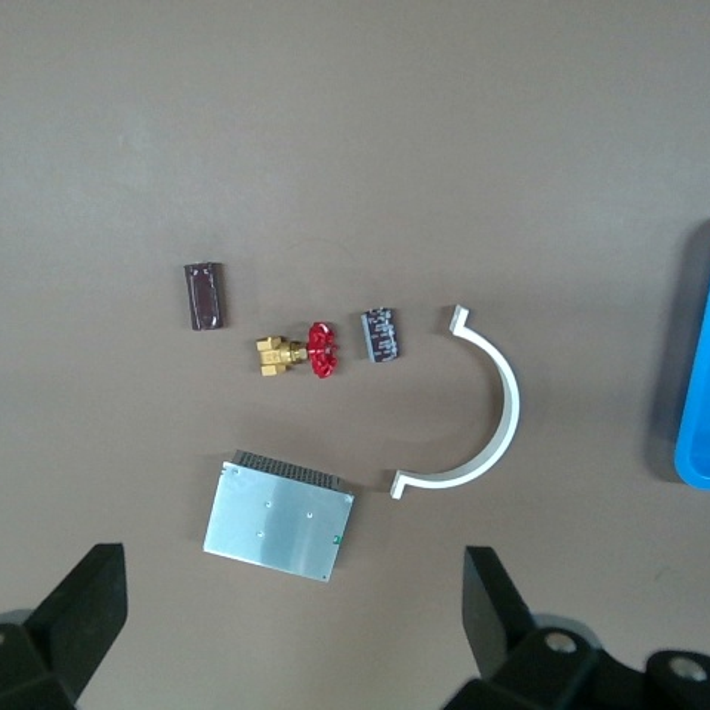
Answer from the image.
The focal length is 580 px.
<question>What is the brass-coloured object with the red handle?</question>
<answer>It is a small valve with a red hand wheel.</answer>
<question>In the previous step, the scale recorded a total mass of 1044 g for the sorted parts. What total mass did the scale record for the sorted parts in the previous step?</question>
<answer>1044 g</answer>
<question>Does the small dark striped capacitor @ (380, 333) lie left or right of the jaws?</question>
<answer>right</answer>
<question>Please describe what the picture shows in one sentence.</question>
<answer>Several hardware and electronic parts, including a brass valve, a metal-cased box, two small cylindrical components and a curved white piece, lie on a plain greyish-brown surface, with black gripper fingers at the lower edge and part of a blue object at the right.</answer>
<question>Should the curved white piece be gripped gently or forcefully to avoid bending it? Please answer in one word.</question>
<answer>Gently</answer>
